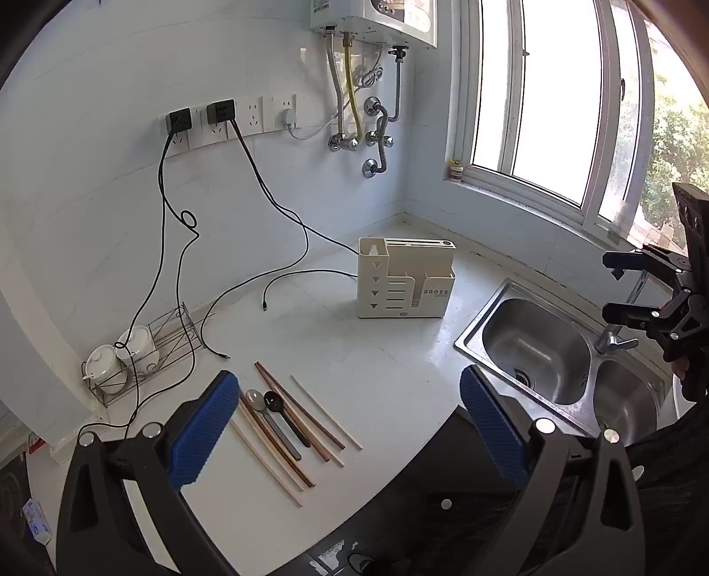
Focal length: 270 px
Of the surface at x=442, y=198 and the surface at x=204, y=373, the lower depth value goes to the surface at x=204, y=373.
Ranking the surface at x=122, y=287 and the surface at x=330, y=199 by depth, the farther comes out as the surface at x=330, y=199.
Straight-line distance, the surface at x=330, y=199 to the surface at x=204, y=373: 0.58 metres.
From the viewpoint of this photo, the surface at x=378, y=409 is 0.45 metres away.
The scene depth at the surface at x=559, y=280 is 0.69 metres.
